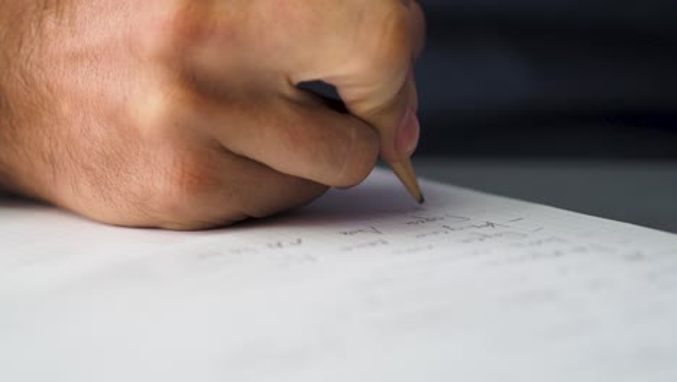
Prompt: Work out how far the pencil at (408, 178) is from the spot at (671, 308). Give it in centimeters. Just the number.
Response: 11.9

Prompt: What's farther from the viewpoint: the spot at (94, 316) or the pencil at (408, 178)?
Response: pencil at (408, 178)

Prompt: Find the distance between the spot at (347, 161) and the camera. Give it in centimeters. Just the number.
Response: 36.7

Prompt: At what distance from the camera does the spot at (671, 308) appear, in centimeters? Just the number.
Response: 29.8

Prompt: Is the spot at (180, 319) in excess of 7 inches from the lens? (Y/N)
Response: Y.

